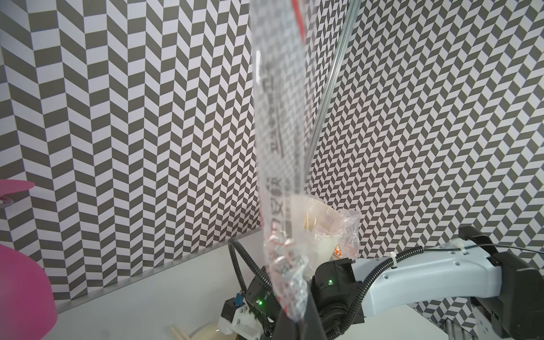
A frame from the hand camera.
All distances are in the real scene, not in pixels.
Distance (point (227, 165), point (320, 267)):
399 millimeters
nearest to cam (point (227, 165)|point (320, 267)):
point (320, 267)
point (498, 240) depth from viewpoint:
552 millimeters
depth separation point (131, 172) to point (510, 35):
96 millimeters
